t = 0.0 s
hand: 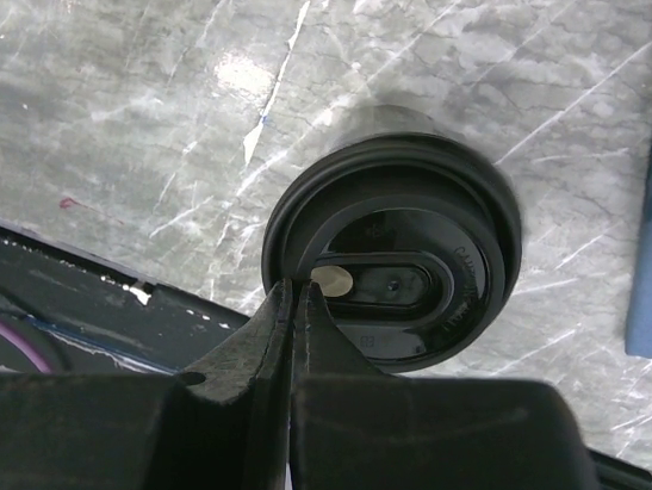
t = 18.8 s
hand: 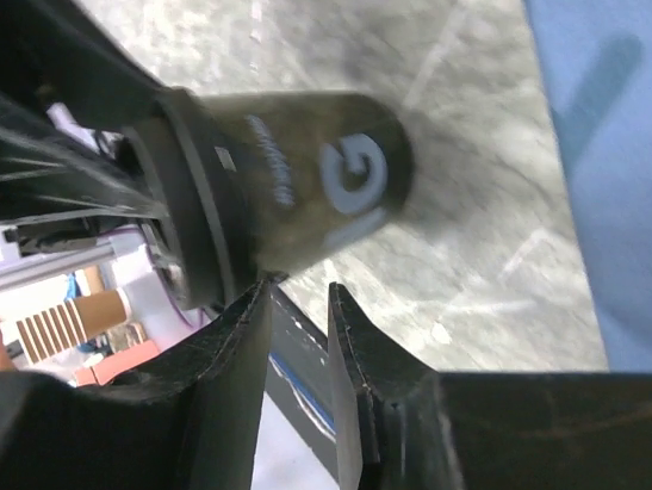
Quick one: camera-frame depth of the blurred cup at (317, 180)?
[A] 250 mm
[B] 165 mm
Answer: [B] 165 mm
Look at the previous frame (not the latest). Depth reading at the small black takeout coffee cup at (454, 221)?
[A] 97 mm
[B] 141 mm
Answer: [B] 141 mm
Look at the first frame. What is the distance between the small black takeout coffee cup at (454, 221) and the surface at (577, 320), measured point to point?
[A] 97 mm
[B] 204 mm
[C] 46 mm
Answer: [B] 204 mm
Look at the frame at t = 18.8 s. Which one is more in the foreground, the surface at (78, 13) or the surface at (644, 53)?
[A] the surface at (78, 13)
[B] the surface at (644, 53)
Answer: [B] the surface at (644, 53)
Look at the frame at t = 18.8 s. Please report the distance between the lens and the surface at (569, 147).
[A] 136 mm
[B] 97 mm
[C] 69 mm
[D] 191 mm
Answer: [A] 136 mm
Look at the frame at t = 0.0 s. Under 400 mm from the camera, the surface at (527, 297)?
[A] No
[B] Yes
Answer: [B] Yes
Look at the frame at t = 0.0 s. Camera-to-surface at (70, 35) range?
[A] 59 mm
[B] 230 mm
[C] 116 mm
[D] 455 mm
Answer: [B] 230 mm
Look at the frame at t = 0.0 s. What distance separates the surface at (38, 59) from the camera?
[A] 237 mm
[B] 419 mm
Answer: [A] 237 mm
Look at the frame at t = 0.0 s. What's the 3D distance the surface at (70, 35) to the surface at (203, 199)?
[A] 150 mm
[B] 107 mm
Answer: [B] 107 mm
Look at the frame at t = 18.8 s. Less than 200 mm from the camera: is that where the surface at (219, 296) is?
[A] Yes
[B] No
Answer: [A] Yes
